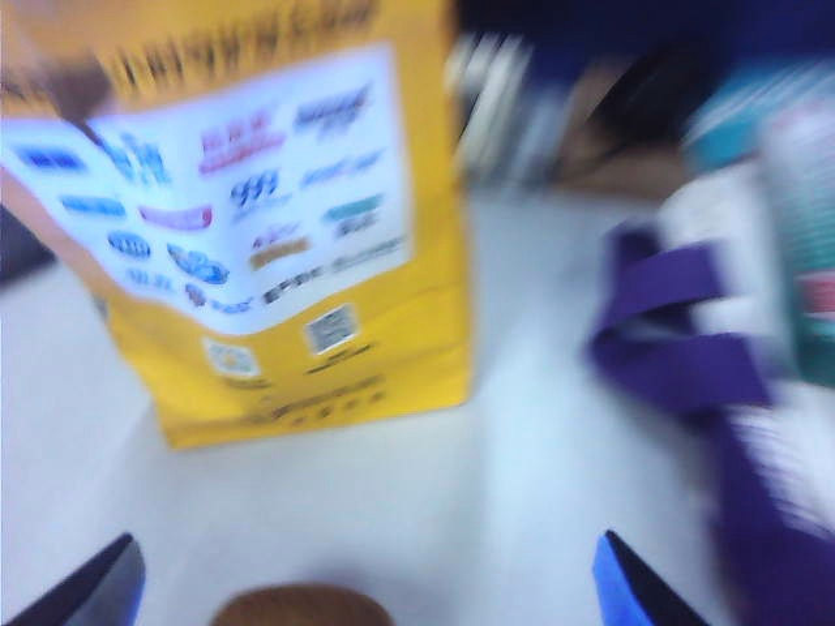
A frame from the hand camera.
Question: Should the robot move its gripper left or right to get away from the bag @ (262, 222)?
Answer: Right

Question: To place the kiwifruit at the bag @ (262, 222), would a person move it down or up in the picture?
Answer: Up

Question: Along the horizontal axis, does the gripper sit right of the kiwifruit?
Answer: Yes

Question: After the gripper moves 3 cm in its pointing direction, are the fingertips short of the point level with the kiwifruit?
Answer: Yes

